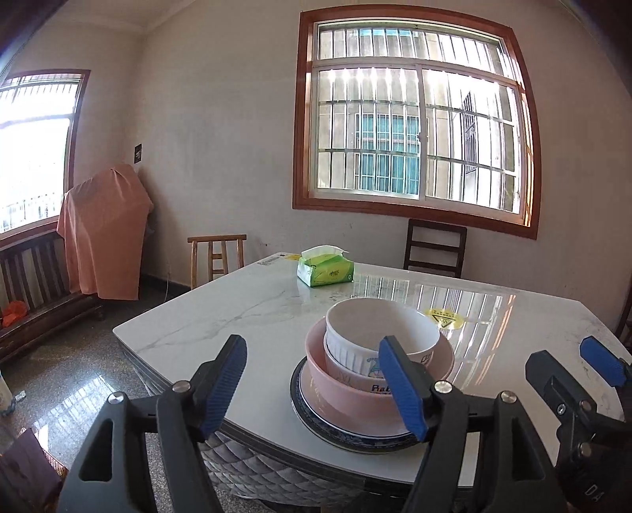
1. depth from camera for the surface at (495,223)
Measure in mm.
It's about 1053 mm away.
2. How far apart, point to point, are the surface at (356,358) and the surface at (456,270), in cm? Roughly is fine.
My estimate is 127 cm.
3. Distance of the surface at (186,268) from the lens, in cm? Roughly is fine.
196 cm or so.
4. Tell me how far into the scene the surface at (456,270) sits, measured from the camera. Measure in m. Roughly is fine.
I'd estimate 1.19 m.
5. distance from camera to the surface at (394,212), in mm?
It's roughly 1260 mm from the lens.
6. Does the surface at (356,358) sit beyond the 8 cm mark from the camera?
Yes
